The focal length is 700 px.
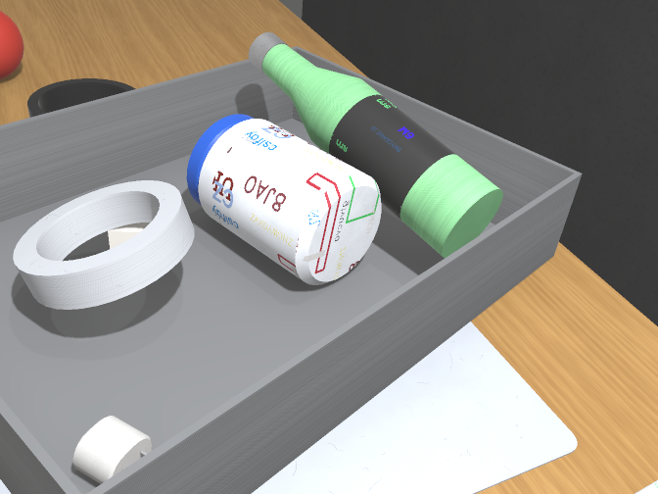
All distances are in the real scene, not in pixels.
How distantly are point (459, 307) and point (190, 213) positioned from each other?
22.7 centimetres

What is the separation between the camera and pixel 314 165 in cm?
45.6

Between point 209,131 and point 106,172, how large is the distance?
11.6cm

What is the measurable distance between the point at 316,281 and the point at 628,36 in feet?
1.22

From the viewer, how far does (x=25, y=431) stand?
0.28m

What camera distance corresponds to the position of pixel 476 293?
1.504 feet

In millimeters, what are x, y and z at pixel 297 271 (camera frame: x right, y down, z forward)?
(-21, 16, 455)

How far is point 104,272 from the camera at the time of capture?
382 millimetres

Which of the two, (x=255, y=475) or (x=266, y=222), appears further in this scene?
(x=266, y=222)

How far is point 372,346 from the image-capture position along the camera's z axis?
1.240 ft

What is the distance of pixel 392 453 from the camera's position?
38.1 centimetres

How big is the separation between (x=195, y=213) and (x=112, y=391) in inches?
7.37

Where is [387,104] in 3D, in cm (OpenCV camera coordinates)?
(4.2, -10.2, 49.8)

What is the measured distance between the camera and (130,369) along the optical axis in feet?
1.35

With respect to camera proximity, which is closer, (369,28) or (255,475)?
(255,475)

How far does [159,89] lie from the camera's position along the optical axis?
0.56 meters
